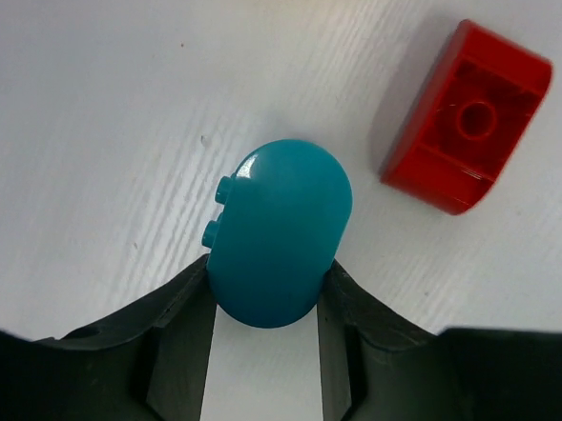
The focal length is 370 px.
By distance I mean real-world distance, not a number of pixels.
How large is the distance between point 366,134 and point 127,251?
0.104 metres

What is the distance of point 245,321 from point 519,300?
11.1 cm

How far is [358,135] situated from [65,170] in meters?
0.112

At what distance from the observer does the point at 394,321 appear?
0.083m

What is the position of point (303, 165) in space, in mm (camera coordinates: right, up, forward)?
(7, 14, 113)

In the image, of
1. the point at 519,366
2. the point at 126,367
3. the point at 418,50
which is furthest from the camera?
the point at 418,50

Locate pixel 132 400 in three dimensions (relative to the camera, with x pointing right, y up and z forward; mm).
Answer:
(-27, -34, 65)

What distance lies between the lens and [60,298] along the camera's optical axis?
152 millimetres

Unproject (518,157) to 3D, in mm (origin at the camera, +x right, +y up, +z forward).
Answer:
(88, 20, 139)

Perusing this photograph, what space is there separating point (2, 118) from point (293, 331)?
14.0 centimetres

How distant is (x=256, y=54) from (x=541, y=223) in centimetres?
12.5

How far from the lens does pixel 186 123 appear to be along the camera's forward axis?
13.9 centimetres

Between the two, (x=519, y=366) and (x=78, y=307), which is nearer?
(x=519, y=366)

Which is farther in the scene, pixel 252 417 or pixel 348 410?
pixel 252 417

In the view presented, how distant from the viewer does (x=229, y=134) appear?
13.9 centimetres

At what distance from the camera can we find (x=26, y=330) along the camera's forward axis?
0.155 metres

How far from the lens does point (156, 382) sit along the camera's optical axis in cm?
7.8

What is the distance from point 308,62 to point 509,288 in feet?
0.387

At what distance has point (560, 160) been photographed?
0.454 ft

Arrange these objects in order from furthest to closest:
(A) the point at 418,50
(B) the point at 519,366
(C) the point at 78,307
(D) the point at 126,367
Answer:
(C) the point at 78,307 > (A) the point at 418,50 > (D) the point at 126,367 > (B) the point at 519,366

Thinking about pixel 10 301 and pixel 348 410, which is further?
pixel 10 301

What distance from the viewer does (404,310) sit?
15.0cm

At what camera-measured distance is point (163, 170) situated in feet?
0.466
